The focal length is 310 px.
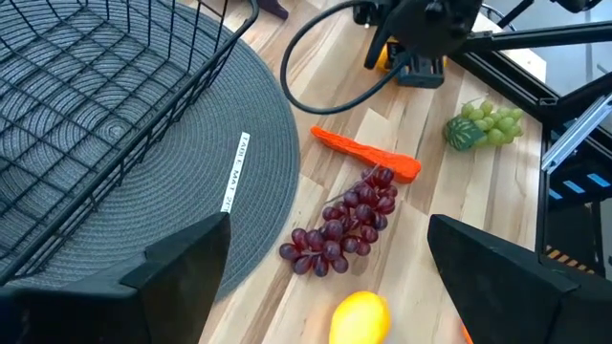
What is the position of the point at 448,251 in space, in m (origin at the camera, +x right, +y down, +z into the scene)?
(0.043, 0.024, 0.094)

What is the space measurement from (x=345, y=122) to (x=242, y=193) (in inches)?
6.68

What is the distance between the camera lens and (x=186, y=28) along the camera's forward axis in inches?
14.64

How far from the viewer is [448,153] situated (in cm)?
45.8

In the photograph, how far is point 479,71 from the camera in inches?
21.46

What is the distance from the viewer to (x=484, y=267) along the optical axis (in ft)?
0.260

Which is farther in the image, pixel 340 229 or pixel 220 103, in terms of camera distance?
pixel 220 103

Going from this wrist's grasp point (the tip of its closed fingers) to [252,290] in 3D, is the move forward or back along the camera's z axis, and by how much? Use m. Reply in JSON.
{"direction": "forward", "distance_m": 0.189}

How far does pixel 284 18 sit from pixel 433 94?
0.849 feet

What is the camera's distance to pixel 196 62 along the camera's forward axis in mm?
360

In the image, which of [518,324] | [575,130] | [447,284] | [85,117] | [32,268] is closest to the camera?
[518,324]

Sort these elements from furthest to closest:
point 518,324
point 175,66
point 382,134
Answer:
point 382,134 → point 175,66 → point 518,324

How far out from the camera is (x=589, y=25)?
0.441 metres

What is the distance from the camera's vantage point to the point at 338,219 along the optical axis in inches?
12.83

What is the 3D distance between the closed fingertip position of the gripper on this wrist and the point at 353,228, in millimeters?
222

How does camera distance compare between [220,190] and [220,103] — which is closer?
[220,190]

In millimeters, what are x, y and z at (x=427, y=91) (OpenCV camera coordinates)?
(190, -133, 491)

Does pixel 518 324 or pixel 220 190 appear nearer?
pixel 518 324

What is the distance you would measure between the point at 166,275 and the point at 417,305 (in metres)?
0.352

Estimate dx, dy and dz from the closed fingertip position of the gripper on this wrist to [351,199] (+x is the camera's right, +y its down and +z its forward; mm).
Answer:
(37, 7, 227)

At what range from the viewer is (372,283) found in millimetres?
344

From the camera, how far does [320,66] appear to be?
0.430 m

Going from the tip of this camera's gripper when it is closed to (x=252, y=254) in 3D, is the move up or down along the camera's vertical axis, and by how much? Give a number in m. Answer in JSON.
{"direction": "down", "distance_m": 0.061}

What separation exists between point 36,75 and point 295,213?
28.7 centimetres

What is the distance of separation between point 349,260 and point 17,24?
1.366 feet

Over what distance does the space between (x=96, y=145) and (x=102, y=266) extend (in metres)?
0.114

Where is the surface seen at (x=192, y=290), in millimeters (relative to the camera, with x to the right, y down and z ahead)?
(-29, 29, 78)
